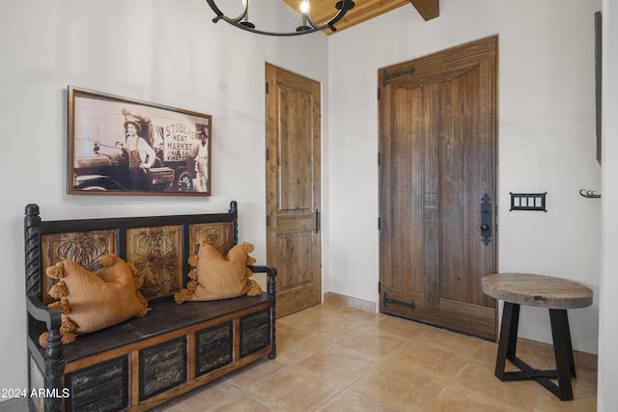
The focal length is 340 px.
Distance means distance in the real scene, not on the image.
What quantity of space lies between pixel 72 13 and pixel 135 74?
477 mm

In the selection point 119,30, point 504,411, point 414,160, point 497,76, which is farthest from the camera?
point 414,160

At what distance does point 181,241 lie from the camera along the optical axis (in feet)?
8.68

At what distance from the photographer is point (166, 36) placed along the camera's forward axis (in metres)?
2.64

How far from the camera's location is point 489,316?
297 cm

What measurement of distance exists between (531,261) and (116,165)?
3.21m

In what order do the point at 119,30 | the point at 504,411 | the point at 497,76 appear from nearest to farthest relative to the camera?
the point at 504,411, the point at 119,30, the point at 497,76

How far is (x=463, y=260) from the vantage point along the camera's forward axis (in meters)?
3.11

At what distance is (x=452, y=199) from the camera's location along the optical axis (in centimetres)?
316

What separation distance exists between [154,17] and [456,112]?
263cm

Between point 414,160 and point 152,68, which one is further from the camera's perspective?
point 414,160

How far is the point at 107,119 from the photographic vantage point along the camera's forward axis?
7.54ft

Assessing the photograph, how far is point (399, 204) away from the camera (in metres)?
3.54

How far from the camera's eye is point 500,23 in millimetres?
2865

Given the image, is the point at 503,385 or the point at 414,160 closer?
the point at 503,385

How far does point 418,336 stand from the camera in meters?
3.10

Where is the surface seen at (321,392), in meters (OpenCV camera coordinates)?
(0.08, 1.20, 2.20)

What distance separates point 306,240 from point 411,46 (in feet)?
7.55

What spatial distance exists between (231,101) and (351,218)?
1828 millimetres

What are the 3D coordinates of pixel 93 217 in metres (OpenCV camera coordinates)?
(-1.44, 0.08, 2.28)

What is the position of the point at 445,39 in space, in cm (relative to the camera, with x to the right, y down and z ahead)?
(128, -156, 319)

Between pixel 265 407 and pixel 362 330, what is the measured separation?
143cm

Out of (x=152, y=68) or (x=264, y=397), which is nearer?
(x=264, y=397)
